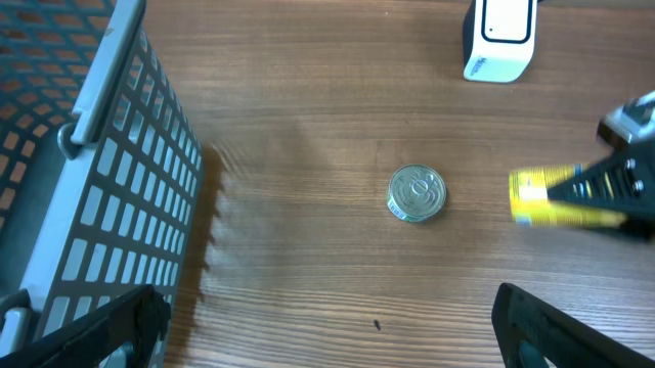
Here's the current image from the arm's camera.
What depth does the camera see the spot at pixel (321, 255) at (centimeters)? 44.4 centimeters
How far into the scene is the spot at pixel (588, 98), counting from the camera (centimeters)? 52.2 centimeters
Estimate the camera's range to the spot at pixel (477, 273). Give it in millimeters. 435 millimeters
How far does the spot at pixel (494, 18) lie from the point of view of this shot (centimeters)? 47.9 centimeters
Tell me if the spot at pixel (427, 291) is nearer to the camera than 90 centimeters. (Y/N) Y
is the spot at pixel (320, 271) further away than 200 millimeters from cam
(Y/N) Y
